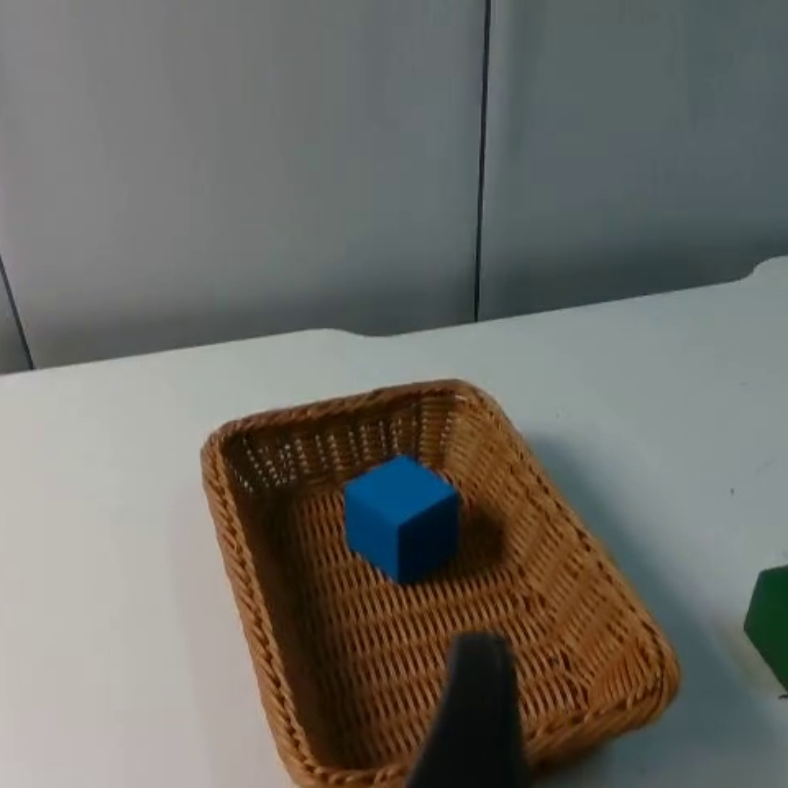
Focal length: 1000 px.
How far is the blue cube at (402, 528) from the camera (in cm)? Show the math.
Physical span ≈ 7.7 cm
Edges: (402, 457), (402, 581)
Span in the image = 581 - 457 = 124 px
Distance = focal length × physical span / span in the image = 1000 × 7.7 / 124 = 62.1 cm
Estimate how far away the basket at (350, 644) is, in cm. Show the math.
Physical span ≈ 19.8 cm
Edges: (245, 633), (593, 537)
Span in the image = √((593 - 245)² + (633 - 537)²) = 361 px
Distance = focal length × physical span / span in the image = 1000 × 19.8 / 361 = 54.8 cm
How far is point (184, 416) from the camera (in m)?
0.779
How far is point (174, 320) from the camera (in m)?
0.883
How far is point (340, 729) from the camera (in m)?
0.534
